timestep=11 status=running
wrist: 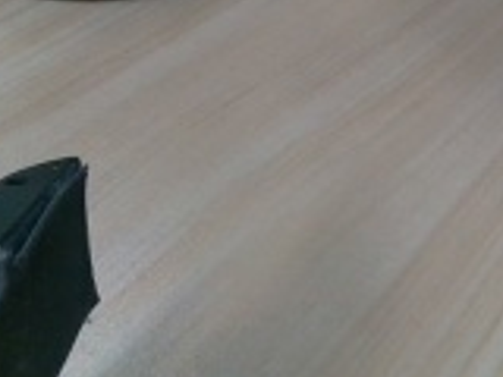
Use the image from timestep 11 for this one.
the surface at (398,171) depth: 17 cm.
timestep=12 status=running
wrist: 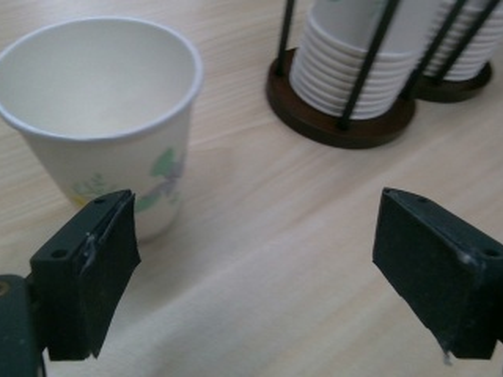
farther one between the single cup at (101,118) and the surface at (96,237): The single cup at (101,118).
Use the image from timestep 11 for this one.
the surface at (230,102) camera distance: 17 cm.
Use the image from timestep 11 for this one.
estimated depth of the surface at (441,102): 19 cm.
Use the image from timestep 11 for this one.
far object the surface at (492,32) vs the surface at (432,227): The surface at (492,32).
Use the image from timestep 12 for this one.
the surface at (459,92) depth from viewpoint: 27 cm.
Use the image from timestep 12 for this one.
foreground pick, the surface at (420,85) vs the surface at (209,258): The surface at (209,258).
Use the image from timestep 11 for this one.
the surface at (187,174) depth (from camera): 15 cm.
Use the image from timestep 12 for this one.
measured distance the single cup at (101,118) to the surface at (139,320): 10 cm.
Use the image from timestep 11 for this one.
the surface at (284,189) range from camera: 16 cm.
